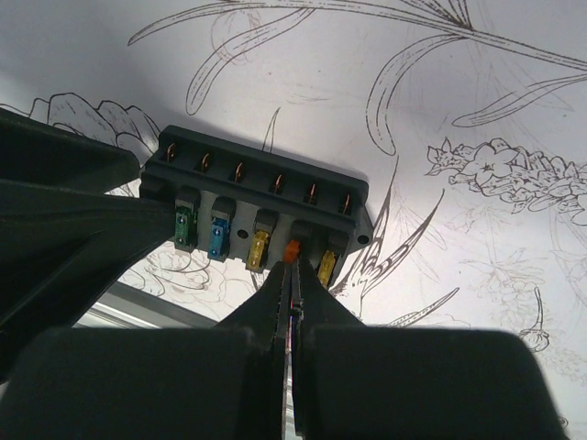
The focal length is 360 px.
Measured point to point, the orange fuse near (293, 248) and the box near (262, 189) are 2.8 centimeters apart.
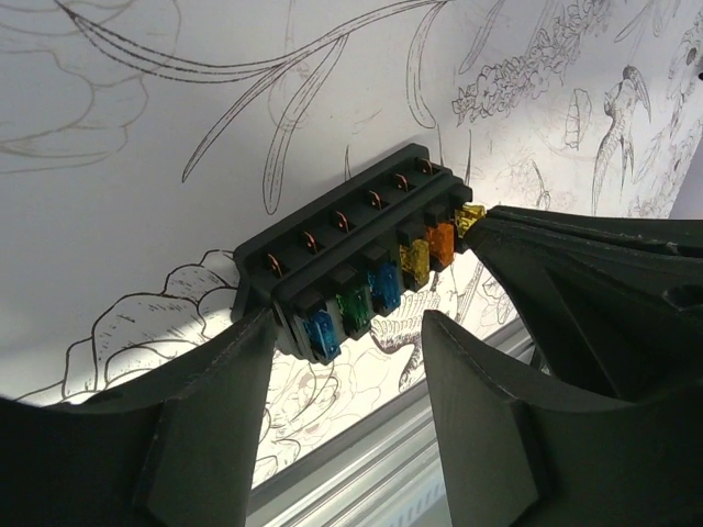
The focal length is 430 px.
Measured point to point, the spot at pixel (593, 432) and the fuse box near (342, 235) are 11.3 centimeters apart.
